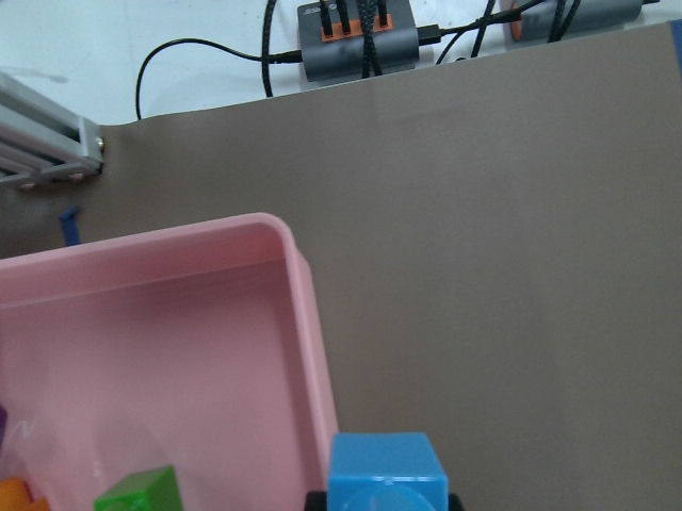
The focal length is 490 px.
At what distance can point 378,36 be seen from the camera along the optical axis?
1.311ft

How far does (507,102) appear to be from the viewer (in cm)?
31.0

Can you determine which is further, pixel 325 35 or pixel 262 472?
pixel 325 35

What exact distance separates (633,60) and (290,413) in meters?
0.306

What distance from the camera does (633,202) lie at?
300mm

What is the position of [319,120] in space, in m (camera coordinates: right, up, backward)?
(-0.015, 0.086, -0.318)

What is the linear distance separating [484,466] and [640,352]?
115mm

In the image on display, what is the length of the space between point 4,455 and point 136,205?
181 mm

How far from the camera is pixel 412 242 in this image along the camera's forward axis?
308mm

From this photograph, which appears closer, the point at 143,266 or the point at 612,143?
the point at 143,266

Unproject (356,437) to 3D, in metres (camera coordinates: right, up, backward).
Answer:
(0.005, -0.064, -0.172)

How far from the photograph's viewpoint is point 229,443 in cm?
30.5

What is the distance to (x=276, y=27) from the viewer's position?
439 mm

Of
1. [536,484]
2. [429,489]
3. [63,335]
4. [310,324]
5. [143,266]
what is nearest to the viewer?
[429,489]

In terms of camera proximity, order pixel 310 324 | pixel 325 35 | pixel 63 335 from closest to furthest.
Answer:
1. pixel 310 324
2. pixel 63 335
3. pixel 325 35

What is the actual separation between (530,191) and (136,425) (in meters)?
0.286

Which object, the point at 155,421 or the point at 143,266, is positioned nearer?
the point at 143,266

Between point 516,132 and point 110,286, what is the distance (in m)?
0.276

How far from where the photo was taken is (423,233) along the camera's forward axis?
0.308 metres

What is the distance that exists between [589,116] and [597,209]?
5.8 centimetres

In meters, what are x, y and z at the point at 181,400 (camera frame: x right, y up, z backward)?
(-0.101, -0.092, -0.309)

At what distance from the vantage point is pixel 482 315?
0.987ft

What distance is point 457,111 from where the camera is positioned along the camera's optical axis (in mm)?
312
